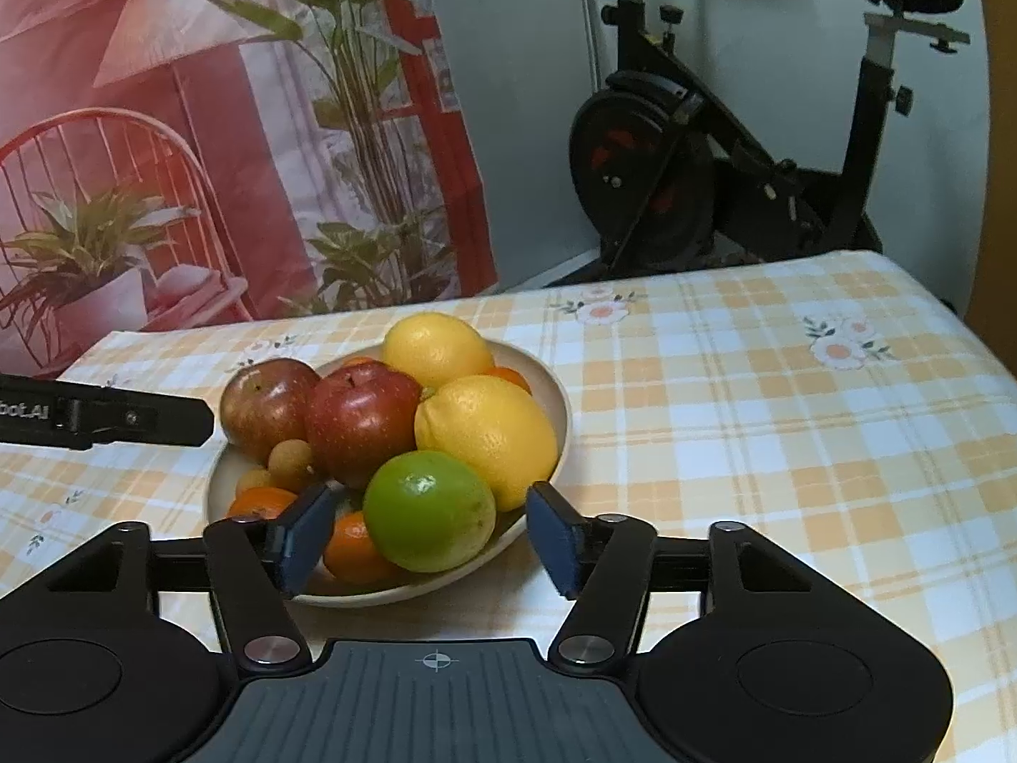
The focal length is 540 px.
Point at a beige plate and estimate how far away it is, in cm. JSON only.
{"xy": [504, 535], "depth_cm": 19.5}
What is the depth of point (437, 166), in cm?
93.5
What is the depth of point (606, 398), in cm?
28.9
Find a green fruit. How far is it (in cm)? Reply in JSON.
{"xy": [428, 512], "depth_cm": 18.0}
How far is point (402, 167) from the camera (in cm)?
89.5
